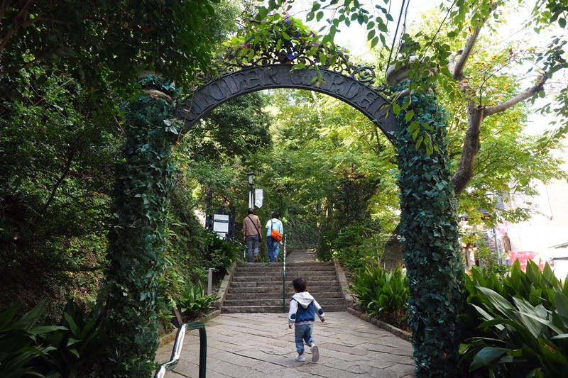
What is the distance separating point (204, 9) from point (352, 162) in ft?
26.9

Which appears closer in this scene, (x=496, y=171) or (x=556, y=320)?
(x=556, y=320)

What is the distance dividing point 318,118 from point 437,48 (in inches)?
584

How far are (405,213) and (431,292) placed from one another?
36.9 inches

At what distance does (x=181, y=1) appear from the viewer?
302cm

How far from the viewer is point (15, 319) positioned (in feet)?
11.7

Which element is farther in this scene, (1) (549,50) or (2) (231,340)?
(2) (231,340)

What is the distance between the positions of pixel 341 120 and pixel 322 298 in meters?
5.43

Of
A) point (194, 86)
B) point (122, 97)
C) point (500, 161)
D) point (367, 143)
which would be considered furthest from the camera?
point (367, 143)

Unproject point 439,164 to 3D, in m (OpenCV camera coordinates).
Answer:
(1.77, -0.28, 4.43)

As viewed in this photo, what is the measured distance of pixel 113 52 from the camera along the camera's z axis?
3.14 meters

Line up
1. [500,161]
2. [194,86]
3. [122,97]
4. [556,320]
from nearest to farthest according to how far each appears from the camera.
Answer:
1. [556,320]
2. [122,97]
3. [194,86]
4. [500,161]

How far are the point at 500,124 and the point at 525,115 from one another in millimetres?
1317

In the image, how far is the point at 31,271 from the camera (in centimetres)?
397

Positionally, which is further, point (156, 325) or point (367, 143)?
point (367, 143)

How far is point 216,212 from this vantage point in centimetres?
1296

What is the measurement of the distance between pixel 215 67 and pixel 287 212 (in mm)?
14878

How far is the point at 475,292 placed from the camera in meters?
4.20

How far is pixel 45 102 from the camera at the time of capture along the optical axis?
4910 millimetres

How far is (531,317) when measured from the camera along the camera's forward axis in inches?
121

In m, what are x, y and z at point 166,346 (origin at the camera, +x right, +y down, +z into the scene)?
(-1.81, 2.42, 5.98)

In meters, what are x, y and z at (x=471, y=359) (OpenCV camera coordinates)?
(1.91, 1.74, 3.96)

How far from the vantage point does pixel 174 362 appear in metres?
2.12
